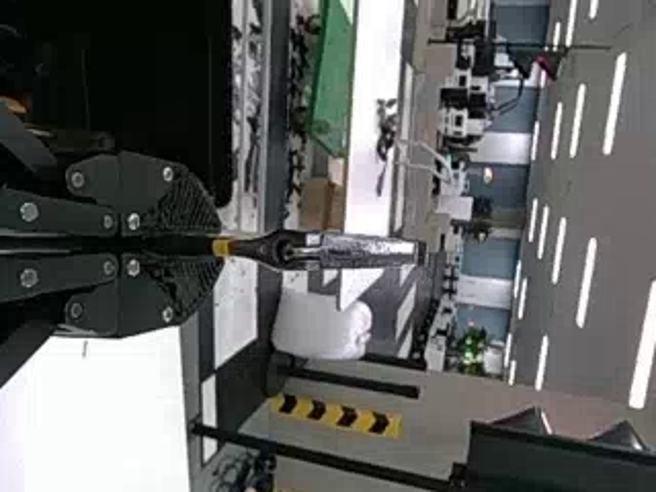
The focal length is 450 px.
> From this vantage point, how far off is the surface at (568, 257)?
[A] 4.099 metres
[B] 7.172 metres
[B] 7.172 metres
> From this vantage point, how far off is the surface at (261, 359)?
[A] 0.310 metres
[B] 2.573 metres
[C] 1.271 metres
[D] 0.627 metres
[B] 2.573 metres
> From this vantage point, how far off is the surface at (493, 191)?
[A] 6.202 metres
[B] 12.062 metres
[B] 12.062 metres
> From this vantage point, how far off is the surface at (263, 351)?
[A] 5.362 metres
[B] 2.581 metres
[B] 2.581 metres
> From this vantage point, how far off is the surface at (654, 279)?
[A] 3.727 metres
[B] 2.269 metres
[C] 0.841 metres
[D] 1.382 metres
[A] 3.727 metres
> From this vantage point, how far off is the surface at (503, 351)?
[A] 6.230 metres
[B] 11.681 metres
[B] 11.681 metres
